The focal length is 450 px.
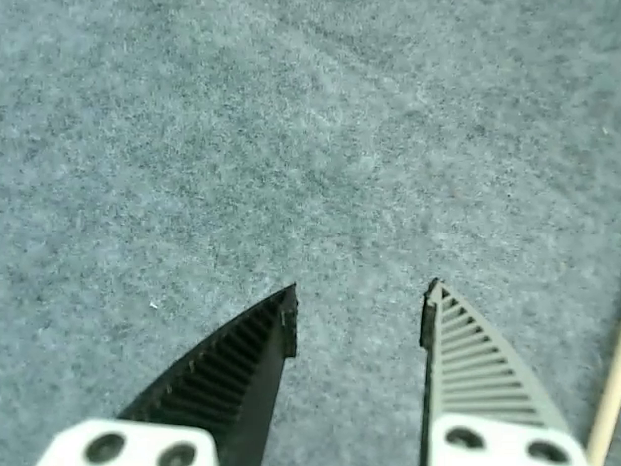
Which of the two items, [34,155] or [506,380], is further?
[34,155]

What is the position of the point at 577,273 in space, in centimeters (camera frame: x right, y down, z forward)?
(9.8, 1.5, 16.7)

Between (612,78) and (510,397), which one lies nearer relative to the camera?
(510,397)

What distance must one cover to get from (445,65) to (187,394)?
0.489 ft

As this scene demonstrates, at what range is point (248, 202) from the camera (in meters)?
0.170

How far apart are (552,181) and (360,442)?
0.119 meters

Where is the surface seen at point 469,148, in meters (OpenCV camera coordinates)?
(0.060, -0.032, 0.171)

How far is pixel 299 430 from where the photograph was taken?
16.0 centimetres

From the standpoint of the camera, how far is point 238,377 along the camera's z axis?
3.71 inches

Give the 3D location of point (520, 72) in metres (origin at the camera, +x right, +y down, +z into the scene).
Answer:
(0.080, -0.061, 0.173)

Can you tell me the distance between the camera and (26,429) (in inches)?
6.35

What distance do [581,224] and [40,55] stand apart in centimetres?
21.5

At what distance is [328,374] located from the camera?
162 millimetres

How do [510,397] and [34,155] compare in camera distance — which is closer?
[510,397]

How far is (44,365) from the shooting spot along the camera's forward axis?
0.537 feet

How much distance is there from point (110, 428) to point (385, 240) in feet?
0.379

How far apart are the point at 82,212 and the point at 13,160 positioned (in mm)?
33

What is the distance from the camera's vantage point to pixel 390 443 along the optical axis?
6.37 inches

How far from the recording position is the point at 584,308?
16.6cm

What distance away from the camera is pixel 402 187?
169 millimetres

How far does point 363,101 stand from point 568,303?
4.19 inches
